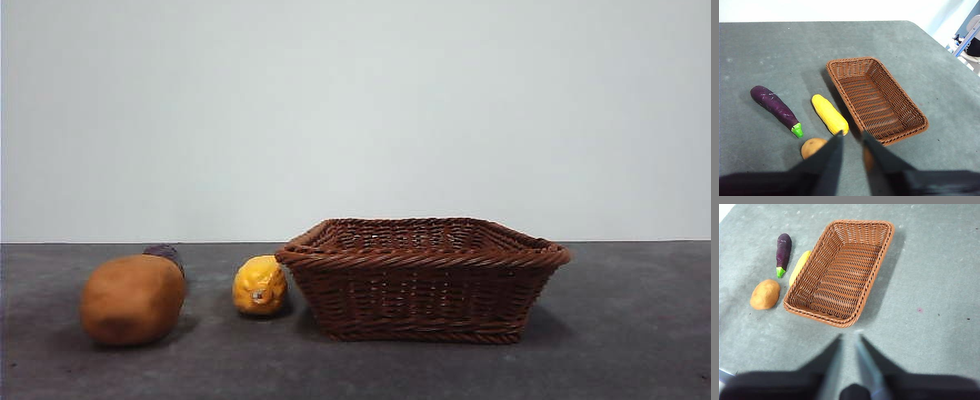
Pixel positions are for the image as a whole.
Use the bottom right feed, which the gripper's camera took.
Euclidean distance to the basket located at (876, 271) from fingertips: 281 millimetres
